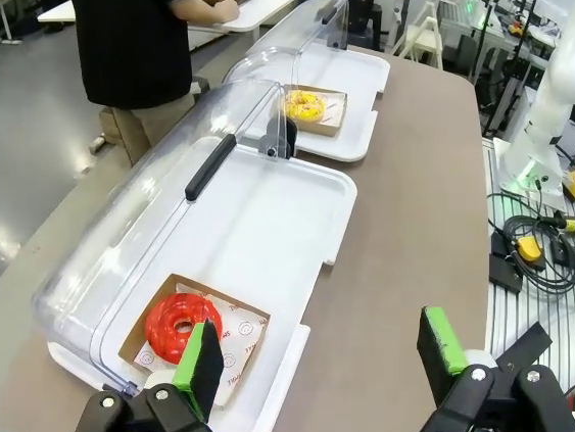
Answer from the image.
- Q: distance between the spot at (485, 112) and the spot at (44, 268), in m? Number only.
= 2.64
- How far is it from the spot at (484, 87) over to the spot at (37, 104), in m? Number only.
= 3.36
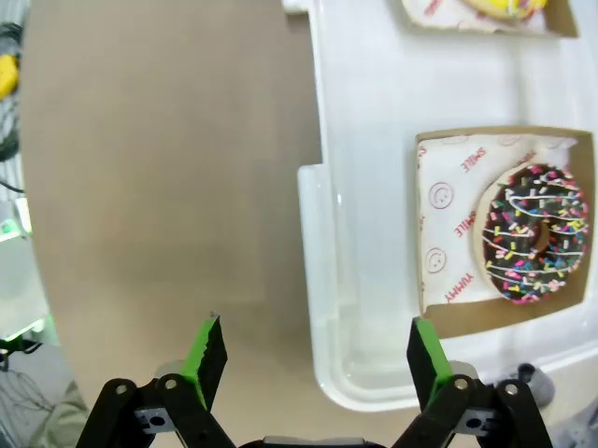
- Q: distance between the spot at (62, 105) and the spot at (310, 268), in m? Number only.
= 0.24
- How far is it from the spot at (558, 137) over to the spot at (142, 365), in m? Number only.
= 0.39
